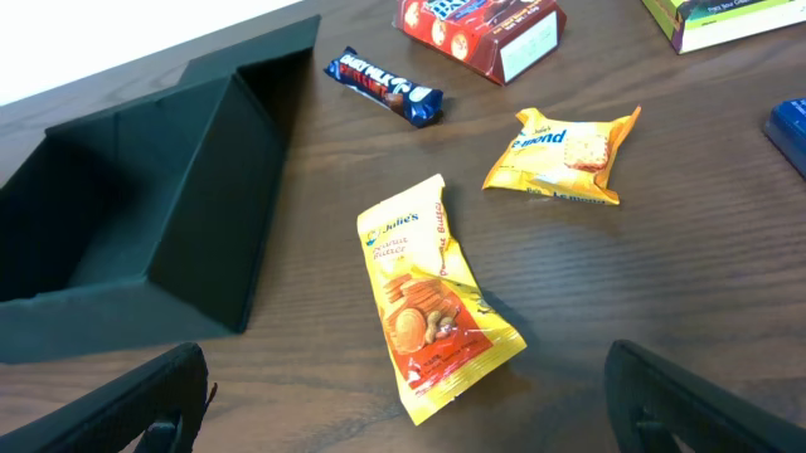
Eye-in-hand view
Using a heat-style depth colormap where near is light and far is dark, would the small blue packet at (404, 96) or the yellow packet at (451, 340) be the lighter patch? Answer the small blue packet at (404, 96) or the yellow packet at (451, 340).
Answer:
the yellow packet
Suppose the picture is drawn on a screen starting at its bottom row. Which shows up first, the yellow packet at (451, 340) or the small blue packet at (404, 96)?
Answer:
the yellow packet
